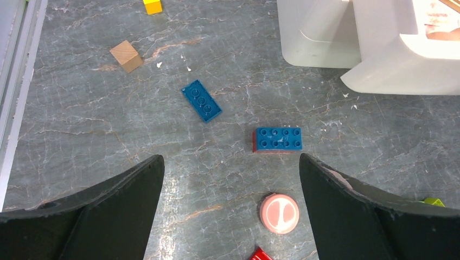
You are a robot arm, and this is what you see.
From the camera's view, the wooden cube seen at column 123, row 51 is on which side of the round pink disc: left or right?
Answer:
left
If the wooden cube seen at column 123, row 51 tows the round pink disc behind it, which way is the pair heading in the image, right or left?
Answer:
left
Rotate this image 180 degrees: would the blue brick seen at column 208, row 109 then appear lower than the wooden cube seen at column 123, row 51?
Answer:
no
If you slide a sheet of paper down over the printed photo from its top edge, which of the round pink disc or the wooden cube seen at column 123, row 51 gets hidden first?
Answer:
the wooden cube
